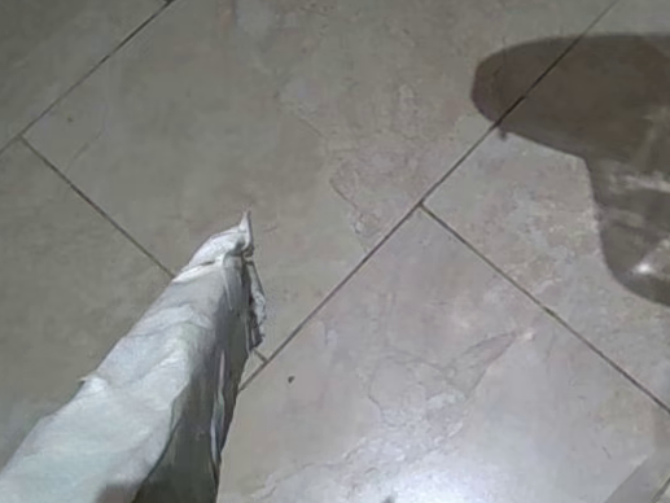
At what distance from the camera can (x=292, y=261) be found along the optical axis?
0.825 meters

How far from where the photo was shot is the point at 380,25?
0.903 meters

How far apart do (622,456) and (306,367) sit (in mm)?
301

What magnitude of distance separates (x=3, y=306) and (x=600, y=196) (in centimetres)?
58.1

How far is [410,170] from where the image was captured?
0.844 meters

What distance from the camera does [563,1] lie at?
89.0cm

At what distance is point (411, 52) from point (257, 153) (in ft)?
0.624

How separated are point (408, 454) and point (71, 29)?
1.835ft

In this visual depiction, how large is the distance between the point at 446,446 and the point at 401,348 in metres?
0.101

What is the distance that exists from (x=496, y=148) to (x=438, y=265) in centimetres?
13.6

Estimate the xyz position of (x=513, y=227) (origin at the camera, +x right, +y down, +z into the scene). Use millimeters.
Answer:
(173, -23, 813)

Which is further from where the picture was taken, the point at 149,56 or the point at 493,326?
the point at 149,56

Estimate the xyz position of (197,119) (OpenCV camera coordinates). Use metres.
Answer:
(-0.135, -0.130, 0.885)

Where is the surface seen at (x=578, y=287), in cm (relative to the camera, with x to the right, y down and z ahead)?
(23.1, 3.3, 78.5)

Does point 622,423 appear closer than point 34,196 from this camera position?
Yes

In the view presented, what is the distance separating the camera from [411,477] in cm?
74.2

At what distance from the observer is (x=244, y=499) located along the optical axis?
75.2 cm

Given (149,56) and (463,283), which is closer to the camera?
(463,283)

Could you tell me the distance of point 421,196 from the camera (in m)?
0.834

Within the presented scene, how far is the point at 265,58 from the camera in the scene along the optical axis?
35.51 inches

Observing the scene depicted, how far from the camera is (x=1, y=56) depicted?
36.51 inches
